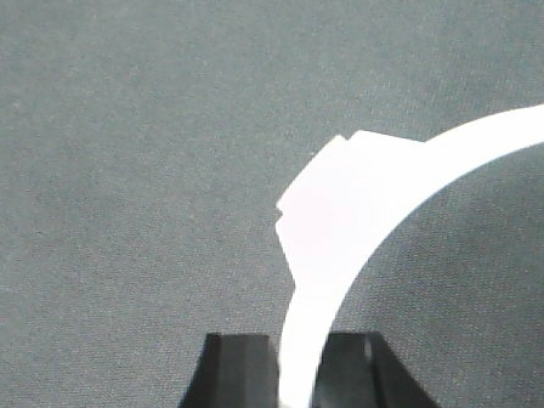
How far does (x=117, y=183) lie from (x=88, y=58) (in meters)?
0.10

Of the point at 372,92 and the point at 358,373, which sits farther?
the point at 372,92

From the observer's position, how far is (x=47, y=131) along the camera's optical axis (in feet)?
1.30

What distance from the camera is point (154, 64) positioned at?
15.40 inches

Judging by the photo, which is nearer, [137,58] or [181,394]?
[181,394]

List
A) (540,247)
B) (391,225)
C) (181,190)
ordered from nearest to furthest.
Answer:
1. (391,225)
2. (540,247)
3. (181,190)

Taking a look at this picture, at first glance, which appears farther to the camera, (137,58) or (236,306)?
(137,58)

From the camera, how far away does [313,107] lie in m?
0.35

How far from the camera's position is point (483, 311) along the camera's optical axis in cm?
28.7

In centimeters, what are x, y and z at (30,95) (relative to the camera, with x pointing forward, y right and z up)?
(41.2, -16.1, 7.3)

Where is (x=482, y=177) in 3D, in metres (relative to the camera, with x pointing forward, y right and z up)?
(0.307, 0.108, 0.013)

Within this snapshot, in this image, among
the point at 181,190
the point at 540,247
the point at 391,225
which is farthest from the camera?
the point at 181,190

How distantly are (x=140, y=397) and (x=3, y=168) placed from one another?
18.1 cm

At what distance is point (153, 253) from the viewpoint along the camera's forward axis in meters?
0.35

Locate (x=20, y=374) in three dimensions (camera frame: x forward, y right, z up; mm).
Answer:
(346, -142, -97)

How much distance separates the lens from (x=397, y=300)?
300mm

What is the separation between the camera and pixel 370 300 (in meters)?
0.30

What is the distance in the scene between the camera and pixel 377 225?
3.93 inches

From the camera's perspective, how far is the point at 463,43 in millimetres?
335

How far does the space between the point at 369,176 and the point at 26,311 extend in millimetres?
281

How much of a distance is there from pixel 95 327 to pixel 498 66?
265 mm

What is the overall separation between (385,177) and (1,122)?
35.9cm

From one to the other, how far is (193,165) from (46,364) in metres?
0.14
